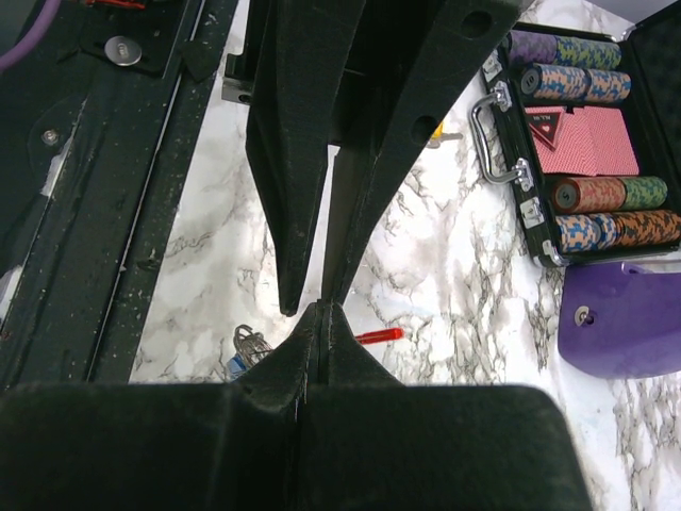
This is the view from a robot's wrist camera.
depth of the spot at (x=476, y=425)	32 millimeters
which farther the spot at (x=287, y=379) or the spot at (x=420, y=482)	the spot at (x=287, y=379)
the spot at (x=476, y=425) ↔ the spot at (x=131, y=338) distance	343 millimeters
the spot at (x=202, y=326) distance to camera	337 millimeters
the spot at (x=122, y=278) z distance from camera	332 millimeters
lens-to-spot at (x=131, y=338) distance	323 millimeters
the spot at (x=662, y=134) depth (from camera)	522 millimeters
